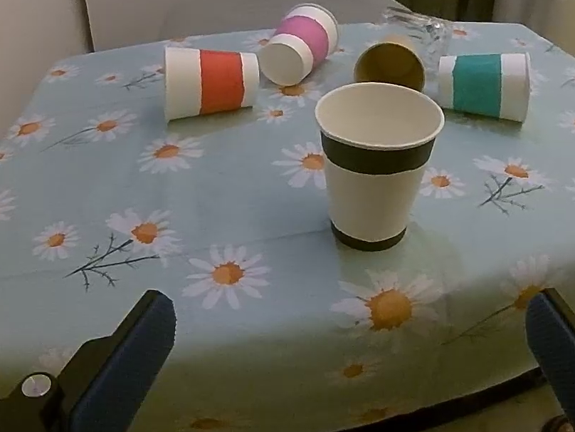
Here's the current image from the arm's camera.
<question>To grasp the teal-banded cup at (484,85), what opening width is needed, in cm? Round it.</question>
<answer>About 6 cm, judging by the image.</answer>
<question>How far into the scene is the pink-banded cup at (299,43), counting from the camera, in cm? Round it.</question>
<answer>Maybe 45 cm.</answer>
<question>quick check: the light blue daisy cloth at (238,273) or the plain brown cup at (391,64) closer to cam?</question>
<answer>Closer: the light blue daisy cloth</answer>
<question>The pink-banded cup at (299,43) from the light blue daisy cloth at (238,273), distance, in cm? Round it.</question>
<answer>About 27 cm.</answer>
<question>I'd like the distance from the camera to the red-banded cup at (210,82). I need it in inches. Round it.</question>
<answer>It's about 15 in away.</answer>
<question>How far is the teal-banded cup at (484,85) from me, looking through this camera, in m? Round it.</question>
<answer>It's 0.40 m away.</answer>
